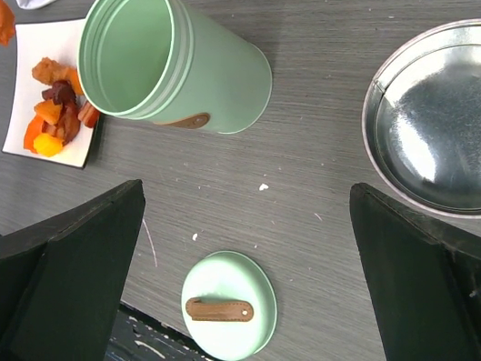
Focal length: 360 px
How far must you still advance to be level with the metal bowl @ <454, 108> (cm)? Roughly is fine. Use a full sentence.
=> For the fingertips to be even with the metal bowl @ <454, 108>, the arm must advance 13 cm.
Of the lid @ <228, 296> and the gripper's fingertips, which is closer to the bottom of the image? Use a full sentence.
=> The lid @ <228, 296> is nearer the bottom of the image than the gripper's fingertips.
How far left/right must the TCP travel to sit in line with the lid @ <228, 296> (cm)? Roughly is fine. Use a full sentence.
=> Taken left-right from the claw, the lid @ <228, 296> is located 2 cm left.
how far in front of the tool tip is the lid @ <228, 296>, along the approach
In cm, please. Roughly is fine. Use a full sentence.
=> The fingertips would come level with the lid @ <228, 296> after a forward move of 3 cm.
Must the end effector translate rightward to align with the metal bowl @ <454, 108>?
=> Yes.
